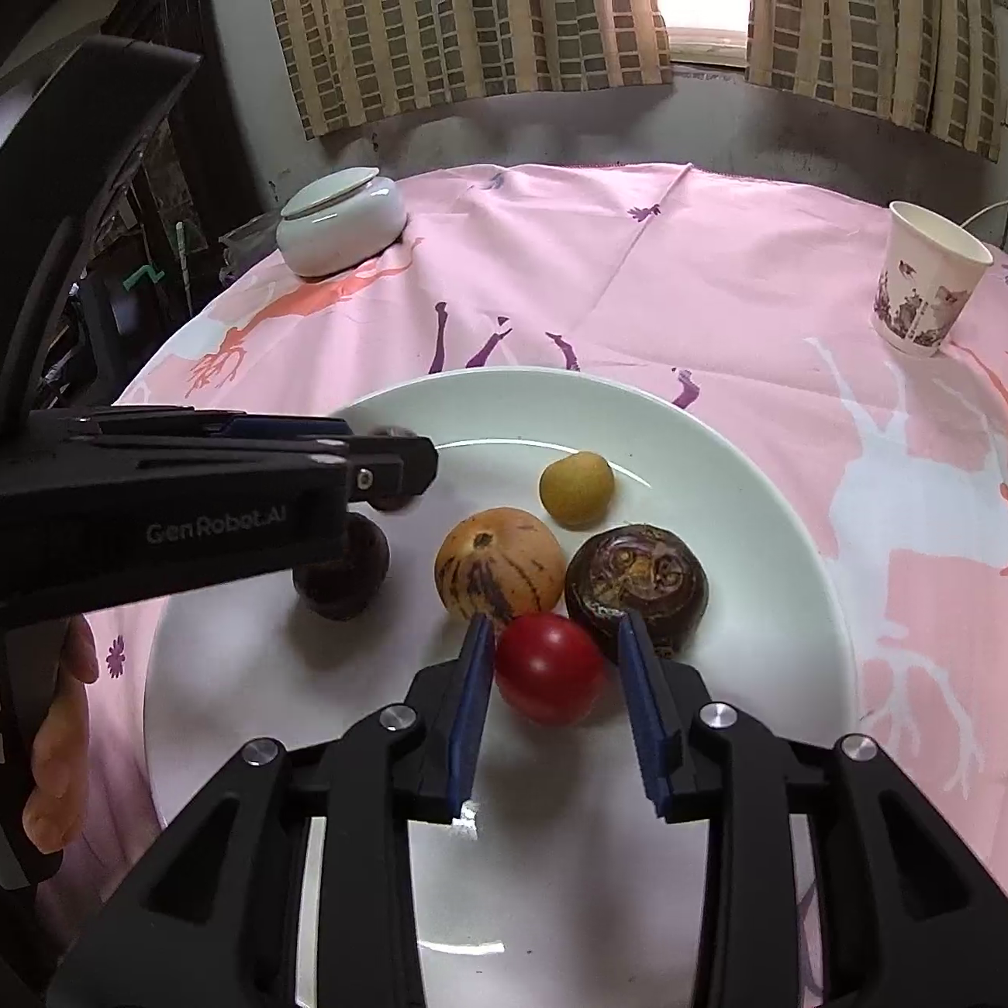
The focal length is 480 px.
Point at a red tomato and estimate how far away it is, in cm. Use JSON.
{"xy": [547, 666], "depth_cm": 11.2}
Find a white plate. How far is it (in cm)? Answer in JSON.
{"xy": [559, 897], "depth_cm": 10.8}
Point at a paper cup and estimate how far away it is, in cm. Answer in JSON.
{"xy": [934, 264], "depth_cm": 17.5}
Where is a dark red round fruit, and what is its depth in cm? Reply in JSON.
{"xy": [335, 589], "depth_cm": 15.7}
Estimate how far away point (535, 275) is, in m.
0.316
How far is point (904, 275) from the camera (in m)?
0.199
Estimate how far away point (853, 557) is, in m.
0.162
